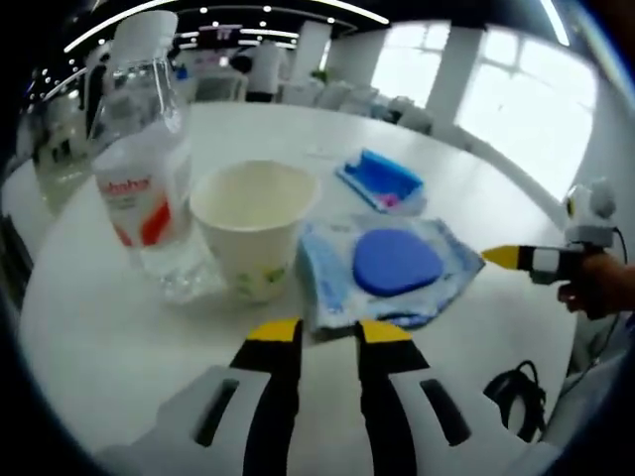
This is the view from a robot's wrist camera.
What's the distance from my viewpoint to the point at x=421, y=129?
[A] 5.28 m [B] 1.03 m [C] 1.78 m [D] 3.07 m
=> [C]
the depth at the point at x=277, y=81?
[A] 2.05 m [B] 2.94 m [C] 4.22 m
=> [A]
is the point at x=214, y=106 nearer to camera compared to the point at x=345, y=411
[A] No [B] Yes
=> [A]
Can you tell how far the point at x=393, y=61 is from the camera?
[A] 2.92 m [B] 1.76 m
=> [A]
